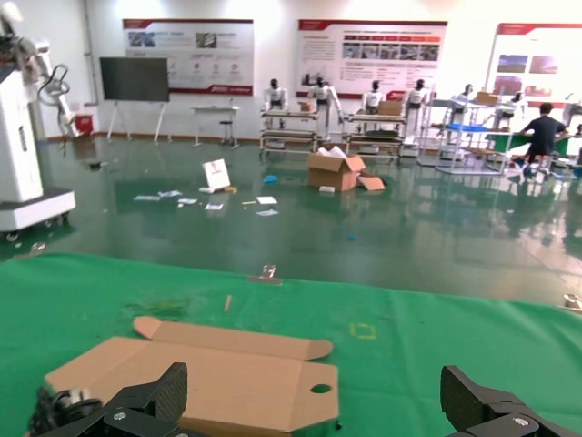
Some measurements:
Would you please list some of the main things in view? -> Cardboard, cloth, robots, a screen, wall posters, scattered papers, a person
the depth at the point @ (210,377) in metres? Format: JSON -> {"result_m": 0.44}
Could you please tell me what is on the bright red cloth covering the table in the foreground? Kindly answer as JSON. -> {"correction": "The cloth is green, not red", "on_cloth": "a piece of brown cardboard and some dark cords"}
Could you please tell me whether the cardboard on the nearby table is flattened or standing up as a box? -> Flattened
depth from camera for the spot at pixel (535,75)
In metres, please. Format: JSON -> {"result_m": 5.81}
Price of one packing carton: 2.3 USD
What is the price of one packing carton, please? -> 2.3 USD
